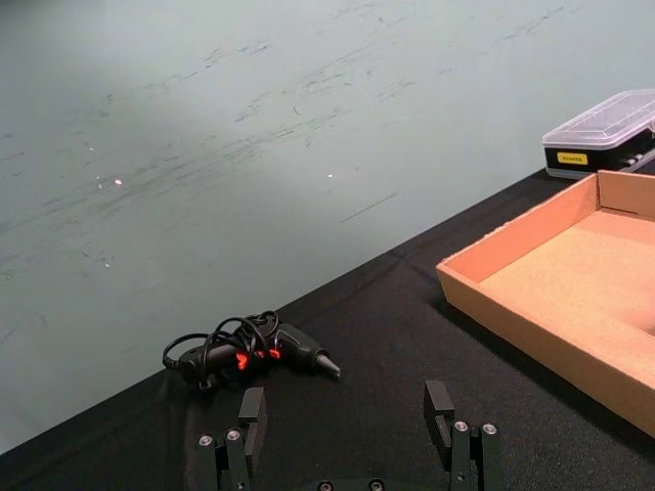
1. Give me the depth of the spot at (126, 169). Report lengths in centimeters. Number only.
63
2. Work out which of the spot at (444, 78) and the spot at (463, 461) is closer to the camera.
spot at (463, 461)
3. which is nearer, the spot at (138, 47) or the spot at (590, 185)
spot at (590, 185)
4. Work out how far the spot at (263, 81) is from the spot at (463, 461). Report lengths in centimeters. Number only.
62
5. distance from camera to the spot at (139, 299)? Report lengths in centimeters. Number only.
69
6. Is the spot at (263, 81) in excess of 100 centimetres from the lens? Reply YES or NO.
NO.
